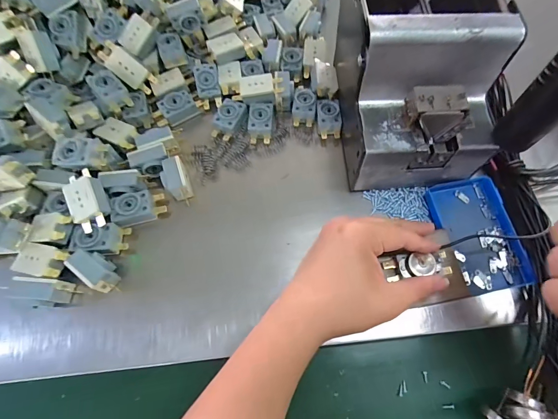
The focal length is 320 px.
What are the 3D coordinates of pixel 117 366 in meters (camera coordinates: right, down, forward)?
(-0.135, 0.133, 0.290)

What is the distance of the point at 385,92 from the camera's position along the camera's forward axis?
28.2 centimetres

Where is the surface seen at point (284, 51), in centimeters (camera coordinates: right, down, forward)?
(1.0, -19.7, 39.9)

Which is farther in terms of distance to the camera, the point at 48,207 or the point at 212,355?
the point at 48,207

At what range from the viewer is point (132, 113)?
0.381 m

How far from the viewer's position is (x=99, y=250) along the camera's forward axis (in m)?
0.310

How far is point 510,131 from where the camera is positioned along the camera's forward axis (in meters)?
0.236

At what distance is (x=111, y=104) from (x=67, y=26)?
0.102 meters

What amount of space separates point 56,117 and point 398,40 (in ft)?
1.064

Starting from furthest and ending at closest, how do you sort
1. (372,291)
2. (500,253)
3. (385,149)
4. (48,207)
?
(48,207), (500,253), (385,149), (372,291)

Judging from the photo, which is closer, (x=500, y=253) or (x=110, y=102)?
(x=500, y=253)

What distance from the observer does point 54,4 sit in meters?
0.366

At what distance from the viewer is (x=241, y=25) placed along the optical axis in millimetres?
406

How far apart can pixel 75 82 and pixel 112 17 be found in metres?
0.082

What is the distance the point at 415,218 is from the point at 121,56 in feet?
1.181

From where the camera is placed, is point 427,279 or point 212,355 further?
point 212,355

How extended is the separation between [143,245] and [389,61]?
0.926 ft

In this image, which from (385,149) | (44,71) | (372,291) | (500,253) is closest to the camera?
(372,291)

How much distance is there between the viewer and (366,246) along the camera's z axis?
0.233m

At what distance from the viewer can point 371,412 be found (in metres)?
0.276

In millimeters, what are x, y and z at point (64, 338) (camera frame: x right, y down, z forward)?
(-182, 112, 300)

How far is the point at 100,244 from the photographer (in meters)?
0.314

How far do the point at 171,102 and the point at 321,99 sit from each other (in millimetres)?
169
